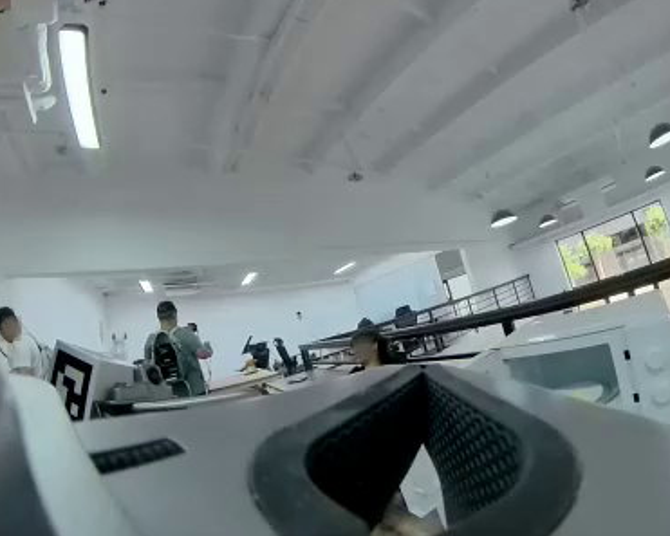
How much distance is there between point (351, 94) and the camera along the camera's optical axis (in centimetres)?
313.6

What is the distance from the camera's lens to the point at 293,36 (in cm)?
207.5

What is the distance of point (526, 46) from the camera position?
219.6cm

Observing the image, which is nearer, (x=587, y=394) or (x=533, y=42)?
(x=587, y=394)

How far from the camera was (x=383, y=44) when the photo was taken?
2.38 metres

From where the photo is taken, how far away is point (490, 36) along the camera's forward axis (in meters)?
2.17

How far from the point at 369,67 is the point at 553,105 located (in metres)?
3.32

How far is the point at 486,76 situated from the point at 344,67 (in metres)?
1.99

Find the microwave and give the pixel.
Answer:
(593, 360)

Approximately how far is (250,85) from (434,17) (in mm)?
2060

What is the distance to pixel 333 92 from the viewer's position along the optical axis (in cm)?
307.9

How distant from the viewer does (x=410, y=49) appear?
92.40 inches

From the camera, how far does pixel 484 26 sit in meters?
2.04

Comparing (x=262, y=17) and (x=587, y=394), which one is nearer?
(x=587, y=394)

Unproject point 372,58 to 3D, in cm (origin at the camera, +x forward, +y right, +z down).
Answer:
(257.3, 28.0, -234.3)

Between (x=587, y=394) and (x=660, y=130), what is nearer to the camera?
(x=587, y=394)

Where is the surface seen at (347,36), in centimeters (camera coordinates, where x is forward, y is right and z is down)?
(229.0, -3.3, -233.9)

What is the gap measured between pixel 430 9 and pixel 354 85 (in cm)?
128.3
